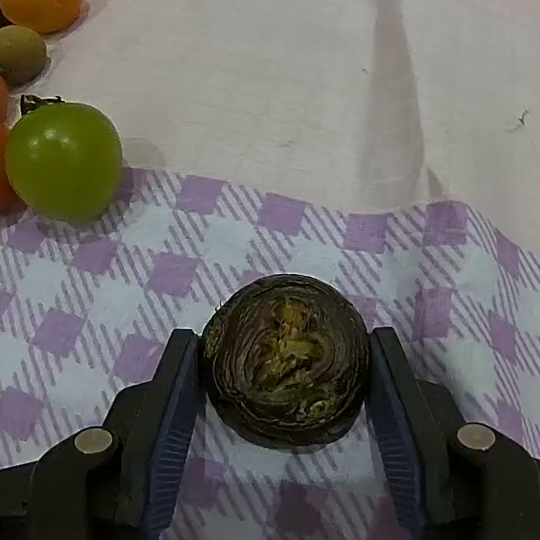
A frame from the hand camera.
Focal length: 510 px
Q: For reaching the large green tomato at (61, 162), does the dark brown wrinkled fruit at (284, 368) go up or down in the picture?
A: up
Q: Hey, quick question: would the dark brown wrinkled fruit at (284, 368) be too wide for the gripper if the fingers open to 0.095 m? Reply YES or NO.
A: NO
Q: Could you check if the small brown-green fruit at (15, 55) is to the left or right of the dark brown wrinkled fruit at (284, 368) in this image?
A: left
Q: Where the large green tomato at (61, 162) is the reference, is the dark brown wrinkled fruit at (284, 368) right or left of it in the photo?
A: right
